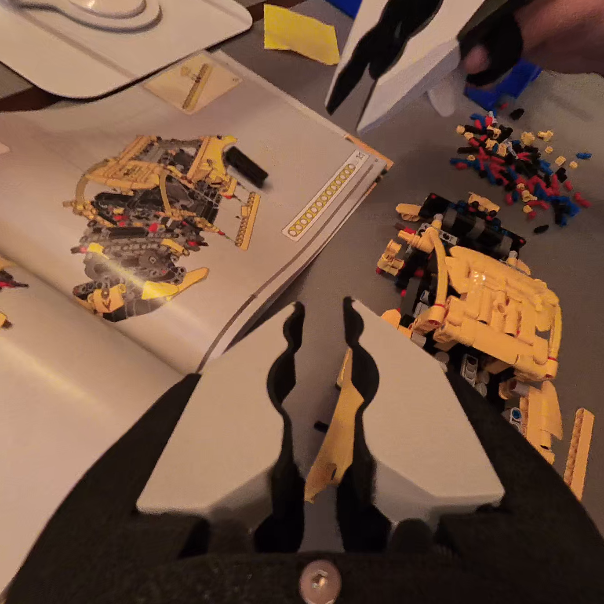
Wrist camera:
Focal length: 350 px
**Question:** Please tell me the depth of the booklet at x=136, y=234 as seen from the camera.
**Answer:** About 8.0 inches from the camera.

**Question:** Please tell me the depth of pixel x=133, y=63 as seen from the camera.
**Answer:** About 12.5 inches from the camera.

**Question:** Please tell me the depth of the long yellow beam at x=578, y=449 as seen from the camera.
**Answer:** About 8.3 inches from the camera.

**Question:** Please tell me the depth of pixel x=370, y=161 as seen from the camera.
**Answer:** About 12.6 inches from the camera.

